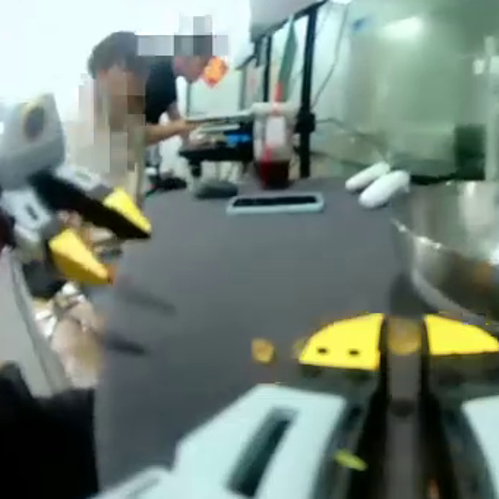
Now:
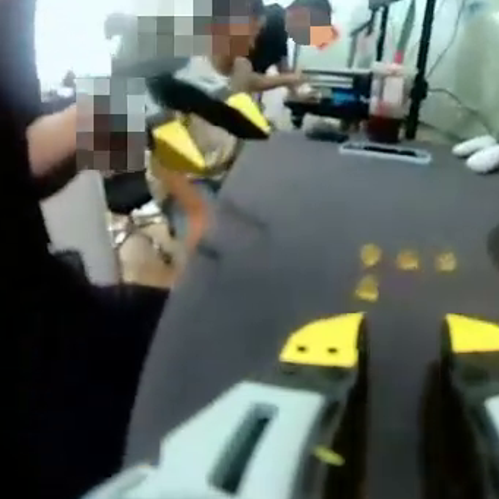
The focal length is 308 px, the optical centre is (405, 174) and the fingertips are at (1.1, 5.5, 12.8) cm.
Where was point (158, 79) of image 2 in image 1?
[39, 178]
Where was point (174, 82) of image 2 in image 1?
[54, 181]
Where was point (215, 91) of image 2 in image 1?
[93, 189]
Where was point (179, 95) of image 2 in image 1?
[59, 196]
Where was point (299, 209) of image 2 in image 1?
[200, 286]
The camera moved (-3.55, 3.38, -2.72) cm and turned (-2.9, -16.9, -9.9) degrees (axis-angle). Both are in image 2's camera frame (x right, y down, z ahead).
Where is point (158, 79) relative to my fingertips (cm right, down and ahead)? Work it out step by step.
Match in image 1: (39, 178)
Lens distortion: too large to triangulate
Depth by eye ≈ 19.0 cm
Right of the camera ≈ -21.0 cm
Down from the camera ≈ -8.1 cm
From the fingertips = (right, down, depth) - fingertips = (-21.0, -8.1, 19.0) - (1.1, 5.5, 12.8) = (-22.1, -13.6, 6.2) cm
Would the fingertips close on that exact spot? no
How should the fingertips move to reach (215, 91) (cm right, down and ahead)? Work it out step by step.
Match in image 1: (93, 189)
Lens distortion: large, but it has little effect on this depth
Without the rotation = (93, 189) rotated by (2.9, 16.9, 9.9) degrees = (240, 136)
Shift in y = 136 - 91 = 45 px
Pixels from centre = 136 - 174 = -38 px
Depth = (focal length * move down - pixels from centre * move ahead) / shift = (308 * 3.38 - (-38) * (-2.72)) / 45 = (1041.04 - 103.36) / 45 = 937.68 / 45 = 20.8 cm
Right of the camera ≈ -15.3 cm
Down from the camera ≈ -6.7 cm
From the fingertips = (right, down, depth) - fingertips = (-15.3, -6.7, 20.8) - (1.1, 5.5, 12.8) = (-16.4, -12.2, 8.0) cm
Would the fingertips close on that exact spot? no
